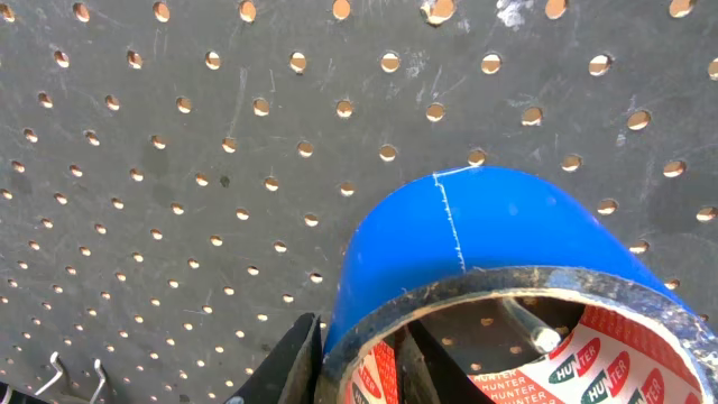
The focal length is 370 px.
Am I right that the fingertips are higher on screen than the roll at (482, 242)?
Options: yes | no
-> no
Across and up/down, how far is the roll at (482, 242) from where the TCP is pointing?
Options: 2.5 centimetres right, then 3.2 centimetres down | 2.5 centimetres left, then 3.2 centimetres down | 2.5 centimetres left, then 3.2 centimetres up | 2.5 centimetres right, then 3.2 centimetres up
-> 2.5 centimetres right, then 3.2 centimetres up
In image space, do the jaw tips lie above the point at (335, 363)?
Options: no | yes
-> yes
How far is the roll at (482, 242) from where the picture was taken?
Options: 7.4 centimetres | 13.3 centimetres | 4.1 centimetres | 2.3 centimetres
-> 7.4 centimetres
